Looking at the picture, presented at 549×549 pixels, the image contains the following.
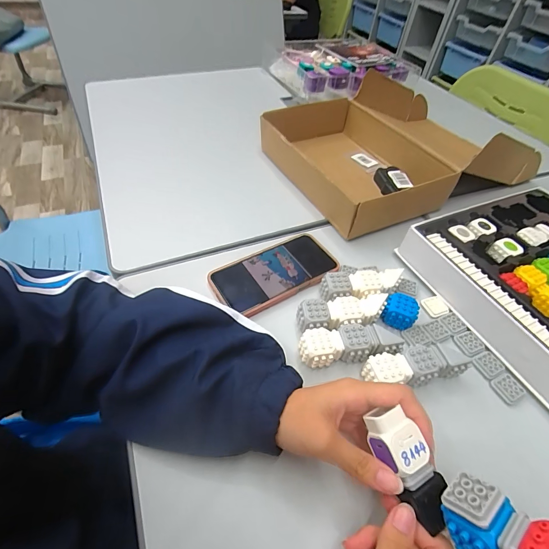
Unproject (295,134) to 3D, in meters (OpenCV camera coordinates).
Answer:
(0.046, -0.307, 0.693)

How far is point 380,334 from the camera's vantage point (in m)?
0.35

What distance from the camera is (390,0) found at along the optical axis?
2107 mm

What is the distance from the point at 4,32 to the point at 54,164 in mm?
808

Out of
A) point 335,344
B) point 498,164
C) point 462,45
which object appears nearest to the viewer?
point 335,344

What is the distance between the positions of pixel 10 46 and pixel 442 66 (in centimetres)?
243.1

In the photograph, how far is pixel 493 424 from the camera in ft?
1.06

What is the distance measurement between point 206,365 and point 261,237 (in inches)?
9.40

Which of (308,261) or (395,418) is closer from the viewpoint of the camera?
(395,418)

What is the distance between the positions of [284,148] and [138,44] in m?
0.92

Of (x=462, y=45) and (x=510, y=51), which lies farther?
(x=462, y=45)

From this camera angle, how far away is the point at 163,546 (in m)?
0.25

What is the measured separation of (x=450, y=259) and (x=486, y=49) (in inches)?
75.53

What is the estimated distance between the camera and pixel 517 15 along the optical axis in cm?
149.5

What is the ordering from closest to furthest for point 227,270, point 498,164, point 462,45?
1. point 227,270
2. point 498,164
3. point 462,45

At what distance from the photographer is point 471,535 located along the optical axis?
18.5 centimetres

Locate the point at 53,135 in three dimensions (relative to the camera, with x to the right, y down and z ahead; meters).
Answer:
(-1.300, -0.818, 1.855)

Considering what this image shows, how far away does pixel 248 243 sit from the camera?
466 millimetres

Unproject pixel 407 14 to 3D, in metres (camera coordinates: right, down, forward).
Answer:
(0.827, -1.614, 1.959)

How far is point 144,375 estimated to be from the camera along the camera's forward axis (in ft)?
0.92

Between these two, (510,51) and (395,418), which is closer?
(395,418)

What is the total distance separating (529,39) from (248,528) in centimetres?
221.4

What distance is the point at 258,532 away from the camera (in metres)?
0.26
